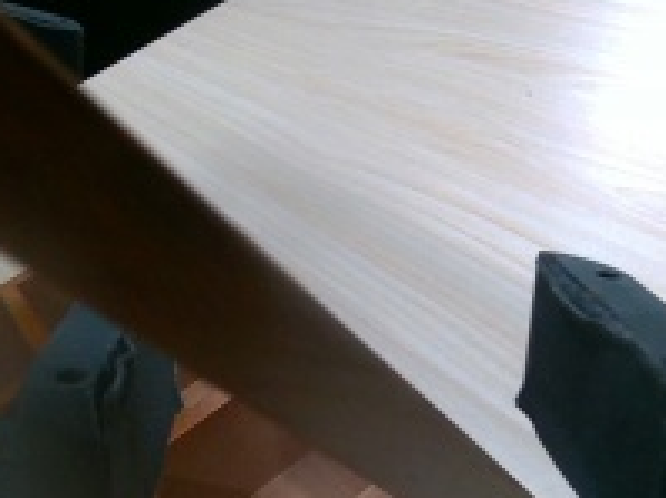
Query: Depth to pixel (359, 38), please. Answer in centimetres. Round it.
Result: 53 centimetres
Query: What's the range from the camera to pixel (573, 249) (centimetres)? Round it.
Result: 32 centimetres
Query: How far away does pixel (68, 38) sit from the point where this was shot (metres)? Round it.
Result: 0.29 metres
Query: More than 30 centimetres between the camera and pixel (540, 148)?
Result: Yes
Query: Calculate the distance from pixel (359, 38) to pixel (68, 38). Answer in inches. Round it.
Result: 11 inches
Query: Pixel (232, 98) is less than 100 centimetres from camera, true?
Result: Yes
